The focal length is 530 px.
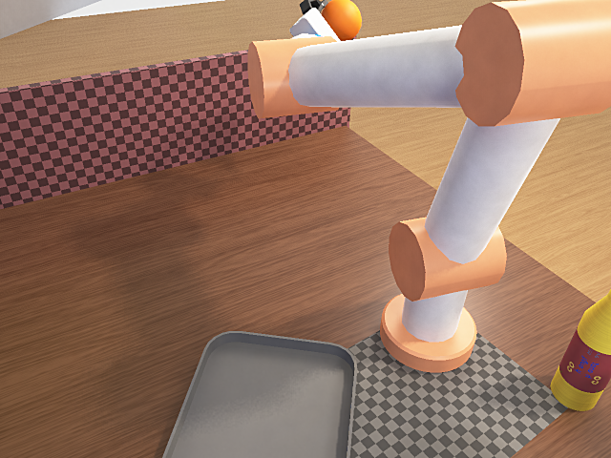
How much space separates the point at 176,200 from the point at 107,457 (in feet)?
1.863

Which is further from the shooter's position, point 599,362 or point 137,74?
point 137,74

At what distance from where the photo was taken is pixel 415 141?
2658 mm

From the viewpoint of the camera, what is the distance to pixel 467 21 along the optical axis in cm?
49.3

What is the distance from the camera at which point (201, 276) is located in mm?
920

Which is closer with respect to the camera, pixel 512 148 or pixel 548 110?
pixel 548 110

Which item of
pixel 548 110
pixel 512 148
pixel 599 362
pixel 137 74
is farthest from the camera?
pixel 137 74

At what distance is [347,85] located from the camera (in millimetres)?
639

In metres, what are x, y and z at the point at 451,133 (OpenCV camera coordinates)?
(0.753, -0.496, 2.745)

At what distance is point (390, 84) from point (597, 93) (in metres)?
0.206

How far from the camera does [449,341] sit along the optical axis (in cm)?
76.8

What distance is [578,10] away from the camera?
452 mm

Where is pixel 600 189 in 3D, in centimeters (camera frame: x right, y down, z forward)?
(129.4, -17.4, 233.3)

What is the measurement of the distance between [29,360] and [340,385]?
1.475ft

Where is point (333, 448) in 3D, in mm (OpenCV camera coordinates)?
(35, 275, 663)

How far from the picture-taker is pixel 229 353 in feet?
2.562

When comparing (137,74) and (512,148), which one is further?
(137,74)

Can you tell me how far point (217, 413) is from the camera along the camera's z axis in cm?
70.0

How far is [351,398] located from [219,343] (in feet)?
0.699

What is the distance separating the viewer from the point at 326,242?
1004 mm

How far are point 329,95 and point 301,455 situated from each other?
1.481 feet

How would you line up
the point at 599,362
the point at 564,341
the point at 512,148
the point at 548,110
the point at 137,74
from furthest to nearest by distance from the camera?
the point at 137,74
the point at 564,341
the point at 599,362
the point at 512,148
the point at 548,110

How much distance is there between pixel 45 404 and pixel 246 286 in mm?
342
